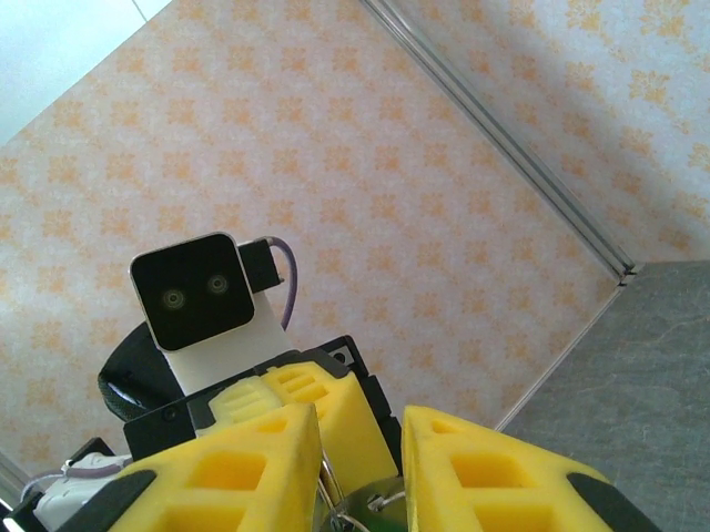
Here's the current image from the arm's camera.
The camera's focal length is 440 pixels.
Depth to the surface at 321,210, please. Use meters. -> 0.785m.
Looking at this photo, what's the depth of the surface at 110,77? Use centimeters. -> The surface at 110,77 sits about 74.3cm away.
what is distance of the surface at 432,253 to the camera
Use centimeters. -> It's 81.1cm away.
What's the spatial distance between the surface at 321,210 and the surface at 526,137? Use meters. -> They're about 0.400m apart.
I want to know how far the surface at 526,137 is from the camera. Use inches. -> Estimated at 31.3in.
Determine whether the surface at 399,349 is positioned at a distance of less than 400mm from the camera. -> no
